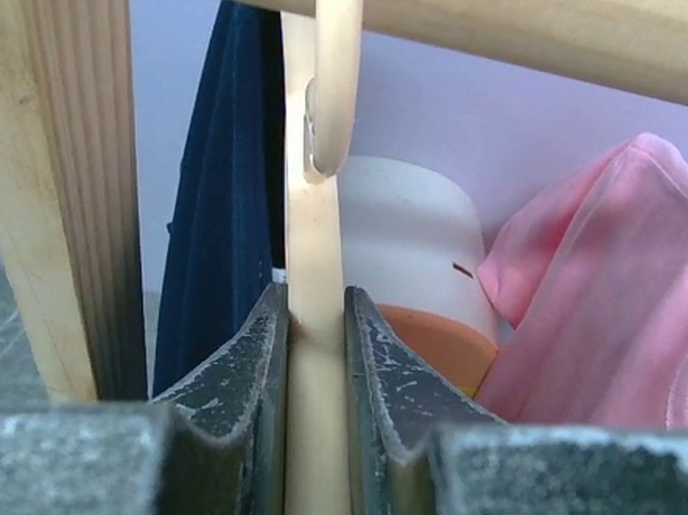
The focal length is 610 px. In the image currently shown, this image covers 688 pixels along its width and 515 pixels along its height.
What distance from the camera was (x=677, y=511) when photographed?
0.035m

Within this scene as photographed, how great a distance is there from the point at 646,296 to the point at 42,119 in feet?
0.897

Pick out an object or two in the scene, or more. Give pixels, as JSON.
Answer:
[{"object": "pale wooden hanger", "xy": [315, 237]}, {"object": "navy t-shirt", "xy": [221, 206]}]

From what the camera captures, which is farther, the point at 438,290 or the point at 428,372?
the point at 438,290

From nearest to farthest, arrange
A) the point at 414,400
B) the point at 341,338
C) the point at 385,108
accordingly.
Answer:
the point at 414,400 → the point at 341,338 → the point at 385,108

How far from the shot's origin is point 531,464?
35 millimetres

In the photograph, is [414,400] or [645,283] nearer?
[414,400]

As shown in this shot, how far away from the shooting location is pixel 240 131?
0.177 m

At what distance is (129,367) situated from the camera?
0.725ft

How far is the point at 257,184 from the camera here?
0.583ft

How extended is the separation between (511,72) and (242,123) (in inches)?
14.00

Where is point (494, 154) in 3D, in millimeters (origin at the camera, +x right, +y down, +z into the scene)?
(132, -91, 536)

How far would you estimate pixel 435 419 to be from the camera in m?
0.078

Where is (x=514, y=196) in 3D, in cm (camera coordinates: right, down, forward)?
(15.9, -5.7, 57.1)

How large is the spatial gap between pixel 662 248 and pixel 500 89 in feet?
0.778

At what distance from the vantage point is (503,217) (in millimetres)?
591

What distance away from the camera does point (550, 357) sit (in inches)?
15.36

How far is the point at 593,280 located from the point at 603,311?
0.028 meters
